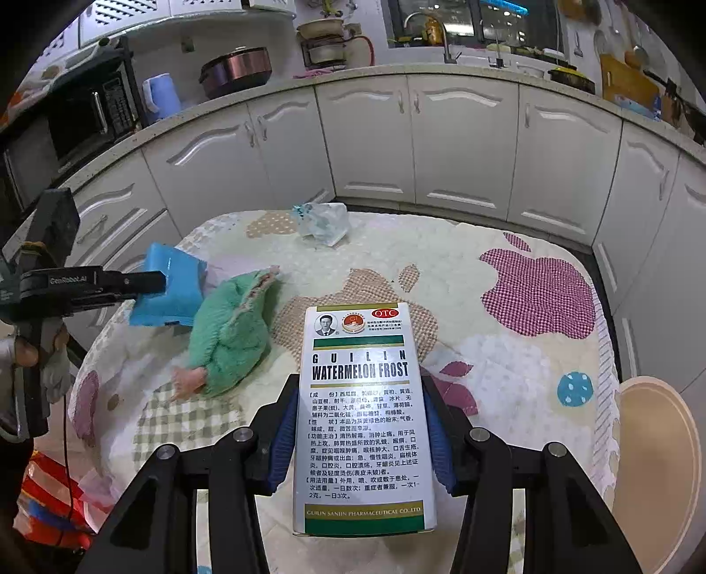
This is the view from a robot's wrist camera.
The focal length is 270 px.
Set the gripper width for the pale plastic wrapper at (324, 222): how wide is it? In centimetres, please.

approx. 4.3 centimetres

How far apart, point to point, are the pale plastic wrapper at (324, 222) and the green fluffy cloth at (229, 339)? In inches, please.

approx. 6.7 inches

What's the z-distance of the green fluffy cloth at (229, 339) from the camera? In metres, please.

approx. 0.169 metres

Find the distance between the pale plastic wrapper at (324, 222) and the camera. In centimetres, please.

approx. 28.1 centimetres

